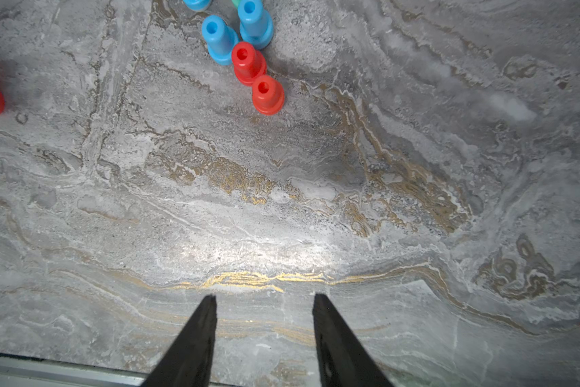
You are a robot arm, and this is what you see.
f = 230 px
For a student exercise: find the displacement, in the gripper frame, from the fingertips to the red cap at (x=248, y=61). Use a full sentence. In gripper coordinates, the offset from the fingertips to the red cap at (x=248, y=61) is 0.6 inches to the left, 3.4 inches up and 4.5 inches forward.
